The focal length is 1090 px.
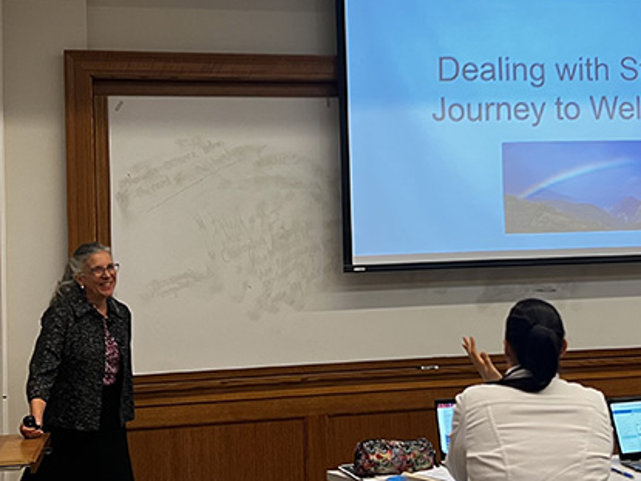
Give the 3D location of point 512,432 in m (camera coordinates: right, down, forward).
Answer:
(0.52, 0.52, 2.92)

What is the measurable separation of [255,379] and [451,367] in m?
1.08

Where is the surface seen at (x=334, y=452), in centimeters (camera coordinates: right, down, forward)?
(8, 113, 582)

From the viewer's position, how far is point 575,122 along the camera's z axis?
236 inches

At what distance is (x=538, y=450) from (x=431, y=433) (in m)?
3.00

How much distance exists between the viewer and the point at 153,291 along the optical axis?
18.9 ft

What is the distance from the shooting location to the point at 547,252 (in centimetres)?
595

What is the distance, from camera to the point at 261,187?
5.85 meters

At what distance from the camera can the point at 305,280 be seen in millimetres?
5876

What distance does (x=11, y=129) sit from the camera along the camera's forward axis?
5641mm

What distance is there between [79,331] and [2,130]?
1587mm

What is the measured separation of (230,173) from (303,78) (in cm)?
65

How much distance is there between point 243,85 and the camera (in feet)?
19.2

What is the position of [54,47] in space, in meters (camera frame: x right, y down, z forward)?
(-1.36, -0.99, 5.67)

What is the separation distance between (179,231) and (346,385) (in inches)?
47.8

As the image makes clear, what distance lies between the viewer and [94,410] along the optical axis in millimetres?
4476

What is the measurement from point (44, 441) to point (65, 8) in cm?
246

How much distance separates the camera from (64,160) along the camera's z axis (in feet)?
18.6
